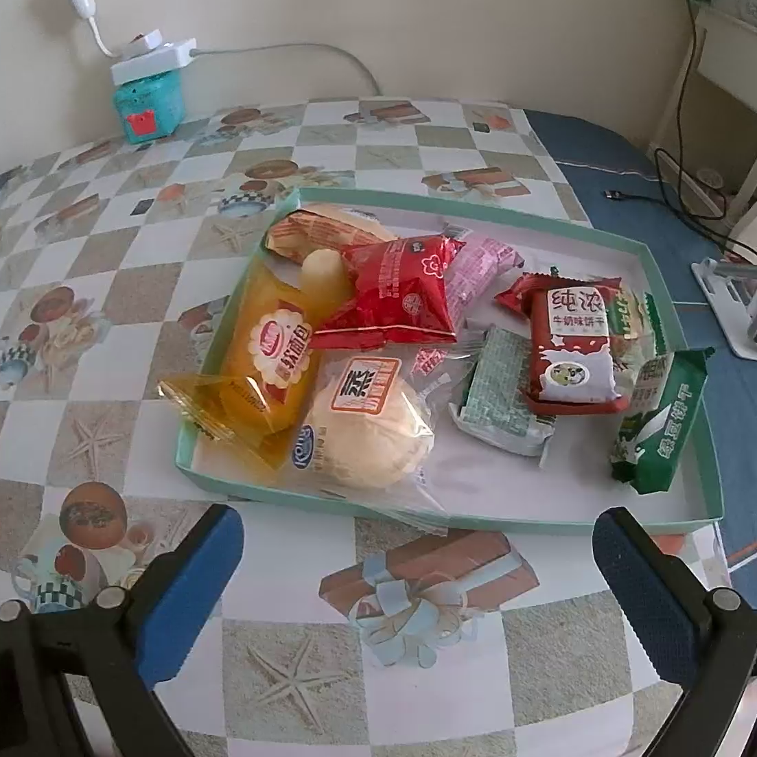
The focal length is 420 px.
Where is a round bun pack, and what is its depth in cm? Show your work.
Pixel: (366, 429)
Opposite edges: (364, 504), (396, 345)
Apparent span = sqrt((396 - 364)^2 + (504 - 345)^2) = 162 px
Real span: about 7.1 cm
Depth = focal length * real span / apparent span = 420 * 7.1 / 162 = 18.4 cm
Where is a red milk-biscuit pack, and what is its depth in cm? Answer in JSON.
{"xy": [572, 347], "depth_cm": 19.4}
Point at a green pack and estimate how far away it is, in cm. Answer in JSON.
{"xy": [661, 421], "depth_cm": 18.4}
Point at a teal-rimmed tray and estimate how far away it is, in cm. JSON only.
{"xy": [679, 526], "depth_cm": 18.3}
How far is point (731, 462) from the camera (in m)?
0.233
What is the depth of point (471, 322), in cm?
24.7
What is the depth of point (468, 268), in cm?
24.4
